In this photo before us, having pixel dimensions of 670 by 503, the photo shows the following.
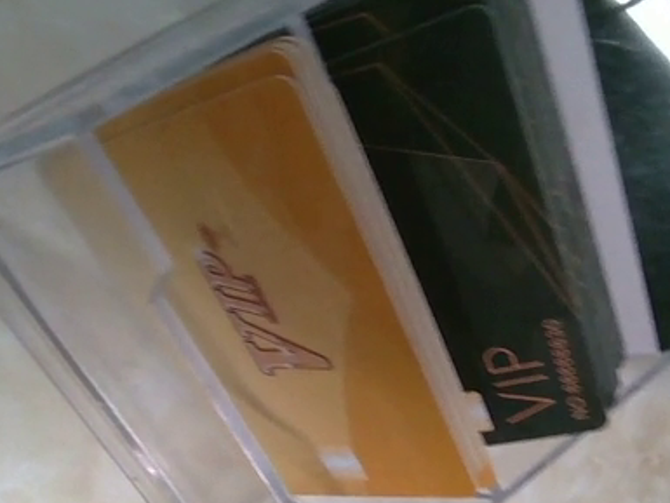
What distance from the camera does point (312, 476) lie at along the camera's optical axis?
0.146 metres

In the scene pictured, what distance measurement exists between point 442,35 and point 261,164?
0.033 meters

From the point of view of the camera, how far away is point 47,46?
0.127 meters

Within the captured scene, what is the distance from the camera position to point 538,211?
113 mm

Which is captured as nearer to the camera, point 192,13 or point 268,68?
point 268,68

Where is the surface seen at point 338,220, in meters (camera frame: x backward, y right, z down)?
(-0.110, 0.001, -0.005)

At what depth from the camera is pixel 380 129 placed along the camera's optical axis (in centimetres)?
10.9

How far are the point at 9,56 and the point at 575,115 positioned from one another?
4.01 inches

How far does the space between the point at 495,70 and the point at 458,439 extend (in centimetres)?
6.5

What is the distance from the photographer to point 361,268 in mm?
113

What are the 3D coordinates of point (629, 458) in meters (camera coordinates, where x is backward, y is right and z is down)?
(-0.265, 0.116, 0.082)

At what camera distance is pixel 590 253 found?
0.129m

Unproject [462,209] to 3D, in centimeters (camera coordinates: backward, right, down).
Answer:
(-11.4, 2.1, -0.7)

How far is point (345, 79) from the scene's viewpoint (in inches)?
4.19

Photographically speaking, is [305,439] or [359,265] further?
[305,439]

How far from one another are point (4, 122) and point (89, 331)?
0.138ft

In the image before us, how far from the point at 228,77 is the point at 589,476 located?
21.2 centimetres

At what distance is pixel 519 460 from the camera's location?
8.79 inches

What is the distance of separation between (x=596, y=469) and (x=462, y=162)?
0.615 feet

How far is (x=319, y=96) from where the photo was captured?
10.4 centimetres

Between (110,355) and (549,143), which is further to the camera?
(110,355)
